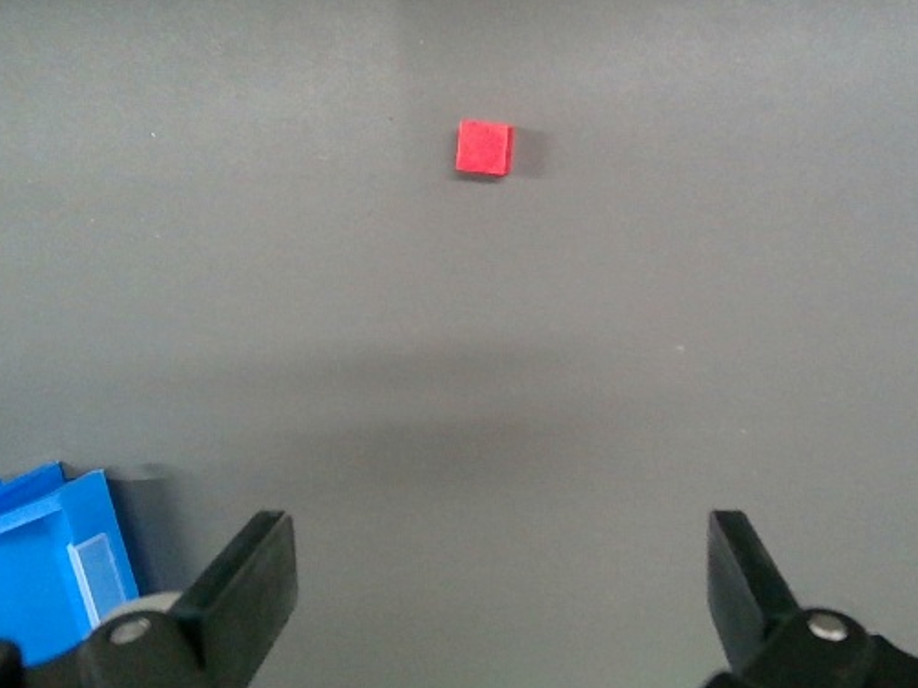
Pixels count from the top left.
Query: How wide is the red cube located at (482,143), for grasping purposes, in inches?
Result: Maybe 1.6 inches.
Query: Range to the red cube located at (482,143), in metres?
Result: Roughly 0.528 metres from the viewpoint.
